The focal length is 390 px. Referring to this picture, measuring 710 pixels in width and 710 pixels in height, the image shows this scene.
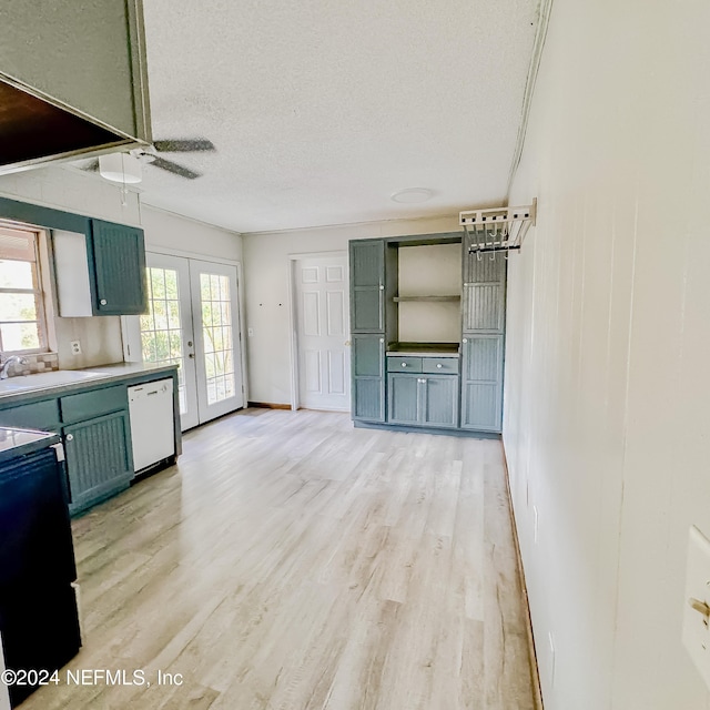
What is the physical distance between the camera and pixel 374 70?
5.87ft

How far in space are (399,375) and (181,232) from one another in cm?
298

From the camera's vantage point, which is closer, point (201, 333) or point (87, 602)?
point (87, 602)

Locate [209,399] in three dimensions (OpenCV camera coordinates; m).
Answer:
(-1.86, 0.57, 4.93)

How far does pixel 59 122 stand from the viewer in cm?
93

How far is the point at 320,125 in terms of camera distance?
2.29 metres

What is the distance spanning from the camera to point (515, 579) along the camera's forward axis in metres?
1.99

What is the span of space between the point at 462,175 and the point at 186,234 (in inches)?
123

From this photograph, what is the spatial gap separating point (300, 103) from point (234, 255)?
3.56 meters

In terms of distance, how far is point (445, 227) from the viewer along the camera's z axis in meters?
4.58

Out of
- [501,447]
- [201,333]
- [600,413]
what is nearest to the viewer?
[600,413]

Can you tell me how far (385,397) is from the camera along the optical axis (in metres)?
4.46

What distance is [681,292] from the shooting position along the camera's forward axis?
434 millimetres

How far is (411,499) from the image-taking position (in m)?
2.85

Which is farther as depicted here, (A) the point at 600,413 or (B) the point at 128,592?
(B) the point at 128,592

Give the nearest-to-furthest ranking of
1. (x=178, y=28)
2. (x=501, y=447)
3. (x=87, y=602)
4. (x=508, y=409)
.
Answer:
(x=178, y=28) < (x=87, y=602) < (x=508, y=409) < (x=501, y=447)

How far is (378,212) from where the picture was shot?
4.40m

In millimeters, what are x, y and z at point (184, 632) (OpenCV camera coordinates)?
(-741, 1209, 1685)

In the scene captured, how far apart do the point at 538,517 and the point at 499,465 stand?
2001mm

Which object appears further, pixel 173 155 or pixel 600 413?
pixel 173 155

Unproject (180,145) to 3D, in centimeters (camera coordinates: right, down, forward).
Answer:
(-114, -137, 253)

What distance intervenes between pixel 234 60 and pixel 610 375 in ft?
6.40

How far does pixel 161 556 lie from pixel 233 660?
3.03 feet
